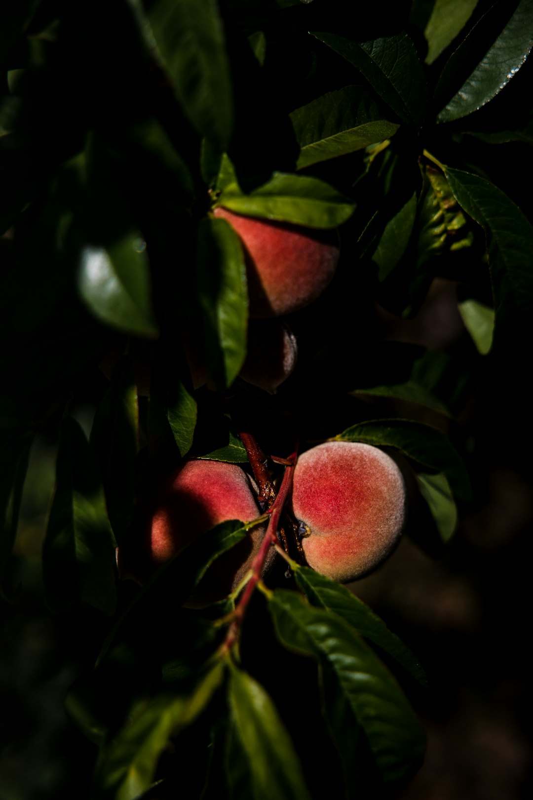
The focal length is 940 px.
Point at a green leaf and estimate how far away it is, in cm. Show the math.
Position in the image: (79, 530)
Endpoints: (71, 419), (82, 601)
Size in pixels = √((82 - 71)² + (601 - 419)²) = 182 px
Real size ≈ 8.0 cm
Distance = focal length × real size / size in pixels = 940 × 8.0 / 182 = 41.3 cm
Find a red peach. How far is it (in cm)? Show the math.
Position in the image: (348, 507)
Endpoints: (345, 442), (352, 579)
Size in pixels = √((352 - 345)² + (579 - 442)²) = 137 px
Real size ≈ 7.0 cm
Distance = focal length × real size / size in pixels = 940 × 7.0 / 137 = 48.0 cm
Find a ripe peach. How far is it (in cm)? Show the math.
Position in the image: (192, 519)
Endpoints: (121, 577), (251, 479)
Size in pixels = √((251 - 121)² + (577 - 479)²) = 163 px
Real size ≈ 7.7 cm
Distance = focal length × real size / size in pixels = 940 × 7.7 / 163 = 44.4 cm
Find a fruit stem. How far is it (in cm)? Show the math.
Position in the image: (260, 555)
Endpoints: (227, 650), (295, 454)
Size in pixels = √((295 - 227)² + (650 - 454)²) = 207 px
Real size ≈ 9.0 cm
Distance = focal length × real size / size in pixels = 940 × 9.0 / 207 = 40.9 cm
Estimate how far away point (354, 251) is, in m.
0.467
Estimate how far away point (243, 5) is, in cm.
39.5
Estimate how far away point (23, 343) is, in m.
0.437
